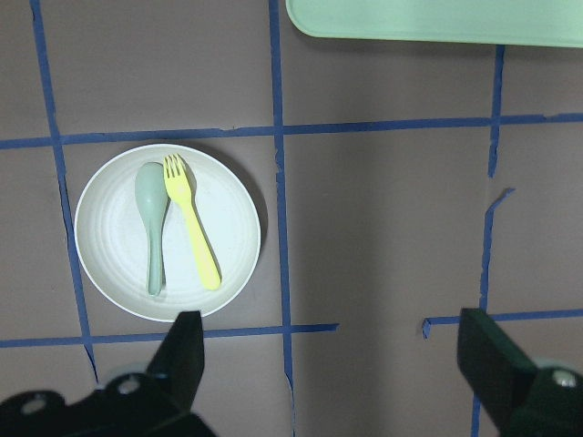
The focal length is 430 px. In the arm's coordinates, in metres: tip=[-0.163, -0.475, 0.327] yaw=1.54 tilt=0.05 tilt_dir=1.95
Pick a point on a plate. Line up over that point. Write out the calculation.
Plate: pixel (110, 232)
Where the gripper would land: (303, 197)
Error right in the image ≈ -0.220 m
Error up in the image ≈ -0.036 m
Image right, in the arm's axes = (cos(yaw), sin(yaw)) = (cos(1.54), sin(1.54)) = (0.031, 1.000)
Image up, in the arm's axes = (-sin(yaw), cos(yaw)) = (-1.000, 0.031)
Move = error right × image right + error up × image up = -0.220 × (0.031, 1.000) + (-0.036) × (-1.000, 0.031) = (0.029, -0.221) m
Target = tip + move = (-0.163, -0.475) + (0.029, -0.221) = (-0.134, -0.696) m
Distance to move = √(0.029² + (-0.221)²) = 0.223 m
Lined up to begin with (within 0.02 m)? 0.223 ≥ 0.02, so no
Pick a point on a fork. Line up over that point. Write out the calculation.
Fork: pixel (177, 184)
Where the gripper would land: (303, 197)
Error right in the image ≈ -0.137 m
Error up in the image ≈ 0.020 m
Image right, in the arm's axes = (cos(yaw), sin(yaw)) = (cos(1.54), sin(1.54)) = (0.031, 1.000)
Image up, in the arm's axes = (-sin(yaw), cos(yaw)) = (-1.000, 0.031)
Move = error right × image right + error up × image up = -0.137 × (0.031, 1.000) + 0.020 × (-1.000, 0.031) = (-0.024, -0.136) m
Target = tip + move = (-0.163, -0.475) + (-0.024, -0.136) = (-0.187, -0.611) m
Distance to move = √((-0.024)² + (-0.136)²) = 0.138 m
Lined up to begin with (within 0.02 m)? 0.138 ≥ 0.02, so no
